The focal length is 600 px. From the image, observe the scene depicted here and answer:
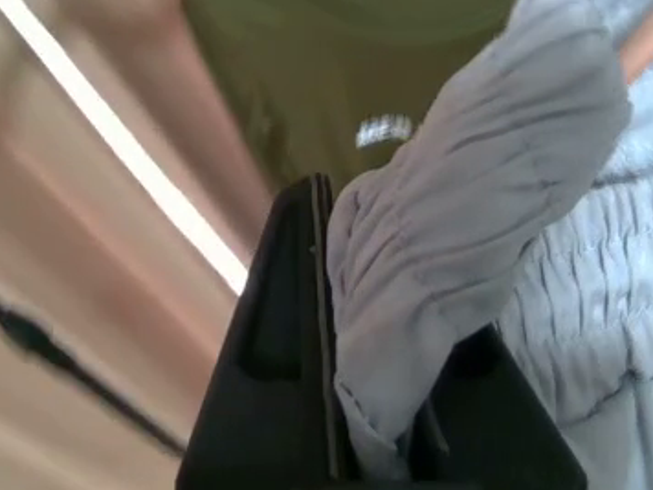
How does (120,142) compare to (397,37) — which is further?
(120,142)

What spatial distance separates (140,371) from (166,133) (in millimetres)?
435

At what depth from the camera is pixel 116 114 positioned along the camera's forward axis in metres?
0.62

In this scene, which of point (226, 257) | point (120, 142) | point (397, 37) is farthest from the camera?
point (226, 257)

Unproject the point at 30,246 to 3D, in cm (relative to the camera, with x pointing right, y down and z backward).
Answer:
(-36.8, 0.2, -72.3)

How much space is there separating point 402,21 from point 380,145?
15.4 centimetres

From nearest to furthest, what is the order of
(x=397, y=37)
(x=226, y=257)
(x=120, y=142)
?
1. (x=397, y=37)
2. (x=120, y=142)
3. (x=226, y=257)

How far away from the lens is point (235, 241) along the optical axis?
0.79m

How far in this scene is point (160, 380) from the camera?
961 mm

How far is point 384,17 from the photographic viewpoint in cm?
46.8

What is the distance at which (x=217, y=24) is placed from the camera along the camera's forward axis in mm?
569

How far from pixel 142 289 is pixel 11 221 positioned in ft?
0.75

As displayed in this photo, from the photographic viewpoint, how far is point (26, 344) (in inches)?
22.28

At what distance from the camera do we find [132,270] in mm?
850

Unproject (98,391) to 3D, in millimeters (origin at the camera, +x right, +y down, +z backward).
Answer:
(-252, 160, -651)

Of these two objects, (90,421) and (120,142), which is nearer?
(120,142)

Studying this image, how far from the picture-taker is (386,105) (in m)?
0.54

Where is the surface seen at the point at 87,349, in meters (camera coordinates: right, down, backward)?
(-0.340, 0.147, -0.835)

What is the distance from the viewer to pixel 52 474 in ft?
3.33

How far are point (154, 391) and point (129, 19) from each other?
0.60 m

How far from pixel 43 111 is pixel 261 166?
0.26 meters

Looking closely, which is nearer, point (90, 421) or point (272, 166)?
point (272, 166)

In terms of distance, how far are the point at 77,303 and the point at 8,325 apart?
25.5 centimetres
